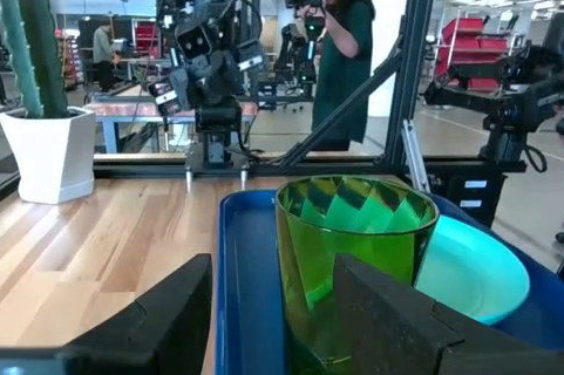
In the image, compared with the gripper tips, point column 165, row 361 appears lower.
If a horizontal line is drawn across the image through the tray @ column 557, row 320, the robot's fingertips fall above it.
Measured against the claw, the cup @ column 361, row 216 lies right.
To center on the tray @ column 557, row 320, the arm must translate right.
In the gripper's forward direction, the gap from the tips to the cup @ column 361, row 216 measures 5.1 inches.
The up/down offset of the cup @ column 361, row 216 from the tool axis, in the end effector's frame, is 1.3 inches down.
